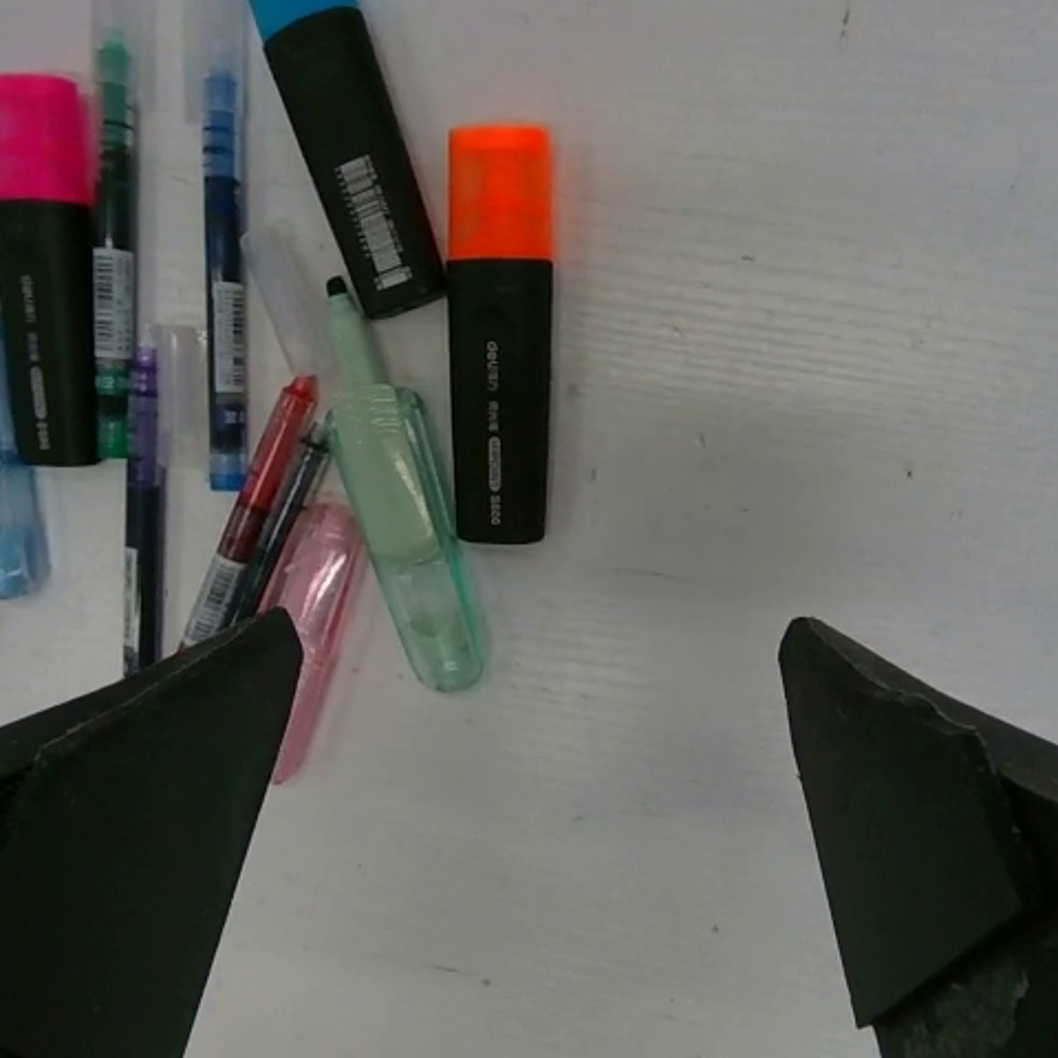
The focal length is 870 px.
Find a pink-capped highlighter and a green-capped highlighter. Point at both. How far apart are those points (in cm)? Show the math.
Pink-capped highlighter: at (36, 111), depth ≈ 22.8 cm
Green-capped highlighter: at (380, 430), depth ≈ 22.9 cm
Difference across the image ≈ 12.6 cm
Depth difference = 22.9 - 22.8 = 0.1 cm
Straight-line distance = sqrt(difference across the image^2 + depth difference^2) = sqrt(12.6^2 + 0.1^2) = 12.6 cm
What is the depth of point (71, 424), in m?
0.245
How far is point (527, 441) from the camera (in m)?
0.224
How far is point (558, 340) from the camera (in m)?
0.231
